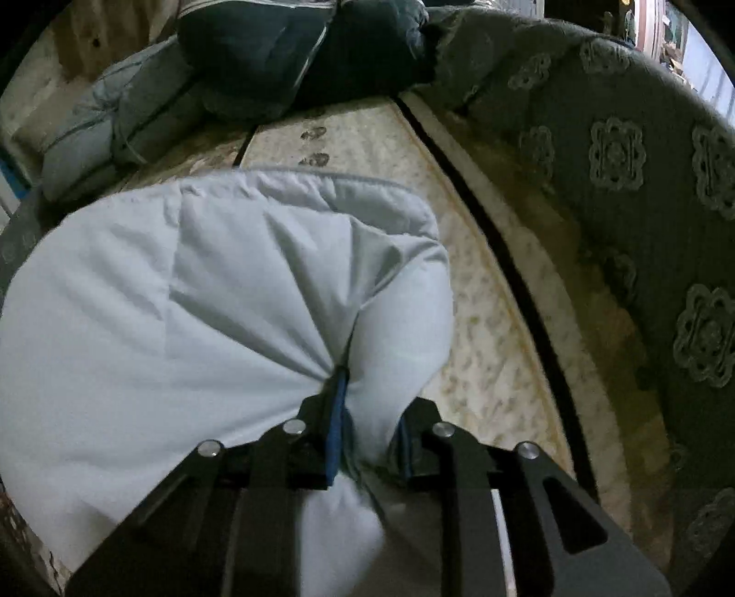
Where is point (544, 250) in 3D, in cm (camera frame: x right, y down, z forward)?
(16.5, -4.7, 22.4)

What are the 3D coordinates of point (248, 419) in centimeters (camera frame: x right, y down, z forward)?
(-6.4, 6.4, 13.3)

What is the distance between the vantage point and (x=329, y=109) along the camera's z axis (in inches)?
18.77

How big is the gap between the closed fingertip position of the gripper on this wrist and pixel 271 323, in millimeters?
59

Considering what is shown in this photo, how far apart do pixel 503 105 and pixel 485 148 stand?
0.245 ft

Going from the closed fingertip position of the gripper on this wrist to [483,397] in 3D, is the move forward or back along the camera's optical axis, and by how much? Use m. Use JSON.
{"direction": "forward", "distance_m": 0.055}

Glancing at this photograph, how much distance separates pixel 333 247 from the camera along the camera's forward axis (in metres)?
0.15

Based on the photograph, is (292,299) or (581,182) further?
(581,182)

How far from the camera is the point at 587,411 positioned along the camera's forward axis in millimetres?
155

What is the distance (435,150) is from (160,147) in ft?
2.32

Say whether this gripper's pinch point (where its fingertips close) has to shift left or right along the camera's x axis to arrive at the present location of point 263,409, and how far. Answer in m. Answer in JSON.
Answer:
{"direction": "left", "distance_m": 0.057}

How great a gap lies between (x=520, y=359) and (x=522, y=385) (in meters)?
0.02

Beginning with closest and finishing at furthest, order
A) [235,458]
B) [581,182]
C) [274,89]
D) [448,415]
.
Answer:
[235,458] → [448,415] → [581,182] → [274,89]

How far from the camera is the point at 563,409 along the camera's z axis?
164 millimetres

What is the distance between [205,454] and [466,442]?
0.07 meters

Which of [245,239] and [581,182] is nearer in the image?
[245,239]

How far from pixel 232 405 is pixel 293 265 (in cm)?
8.4

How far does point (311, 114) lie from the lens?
0.48m

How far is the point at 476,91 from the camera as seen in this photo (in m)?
0.33

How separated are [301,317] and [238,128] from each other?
1.916ft

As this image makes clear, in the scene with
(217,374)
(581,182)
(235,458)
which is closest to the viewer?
(235,458)

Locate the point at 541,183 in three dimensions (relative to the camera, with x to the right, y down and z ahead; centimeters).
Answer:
(19.7, -13.4, 25.7)

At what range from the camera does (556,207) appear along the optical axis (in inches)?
9.33

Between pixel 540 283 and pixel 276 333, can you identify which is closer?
pixel 276 333

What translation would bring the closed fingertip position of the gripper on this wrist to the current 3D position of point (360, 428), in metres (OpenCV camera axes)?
(-0.004, 0.011, -0.031)

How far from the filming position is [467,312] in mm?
220

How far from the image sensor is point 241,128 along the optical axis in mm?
492
